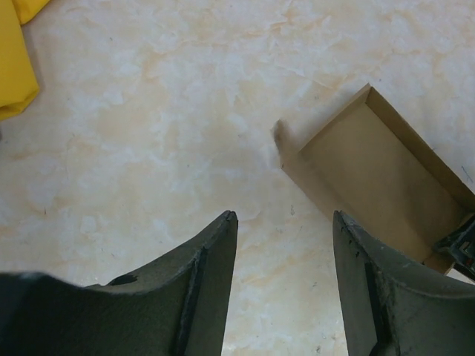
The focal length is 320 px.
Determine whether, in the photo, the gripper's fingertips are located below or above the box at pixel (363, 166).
In the photo, the gripper's fingertips are below the box at pixel (363, 166).
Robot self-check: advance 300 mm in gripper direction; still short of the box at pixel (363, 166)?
No.
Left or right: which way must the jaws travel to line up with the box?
From what I can see, right.
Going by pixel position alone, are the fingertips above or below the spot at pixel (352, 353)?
The fingertips appear above the spot at pixel (352, 353) in the picture.
